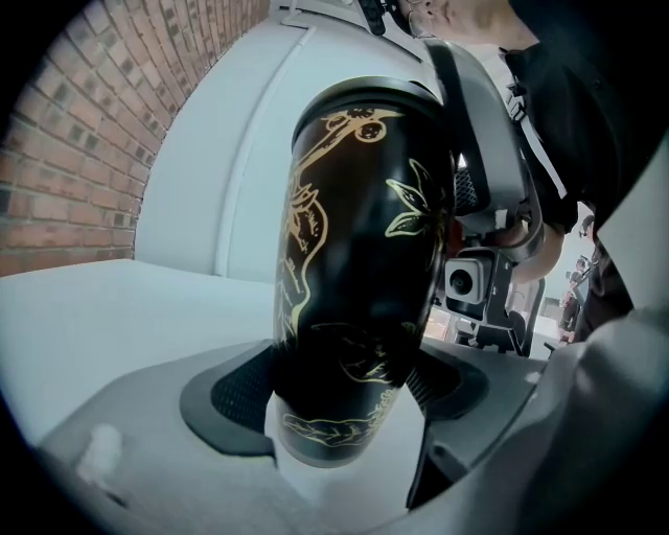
Measure the black bottle at [355, 239] to the spot at [448, 221], straight line.
5.4cm
From the camera, how far is the black bottle at [355, 239]?
The camera is 6.2cm from the black bottle at [355, 239].
Which one is closer up, the spot at [283, 331] or the spot at [223, 233]?
The spot at [283, 331] is closest.
If I'm looking through this camera, how far away is the spot at [203, 230]?
Looks like 43.4cm.
Could you work out the distance between the spot at [197, 213] and the spot at [203, 230]?
My estimate is 6.4cm.
